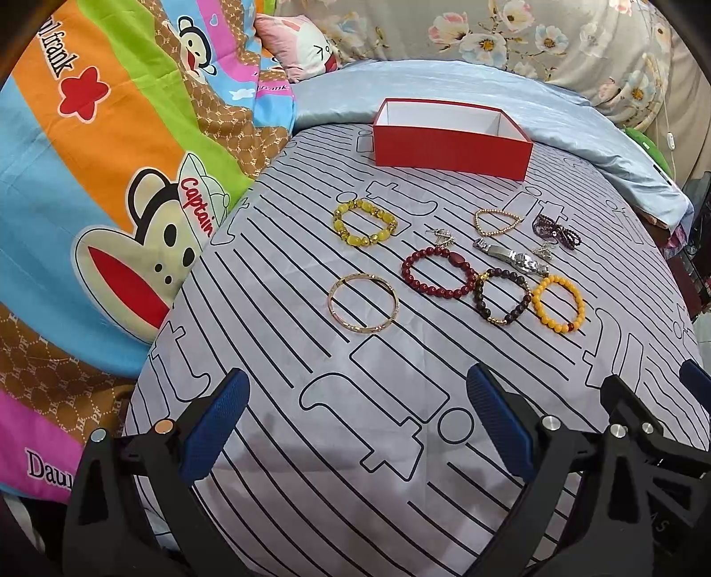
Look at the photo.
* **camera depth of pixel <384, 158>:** 14.0 in
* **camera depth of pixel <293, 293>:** 9.5 in
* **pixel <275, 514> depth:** 5.0 in
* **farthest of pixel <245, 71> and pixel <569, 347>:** Pixel <245, 71>
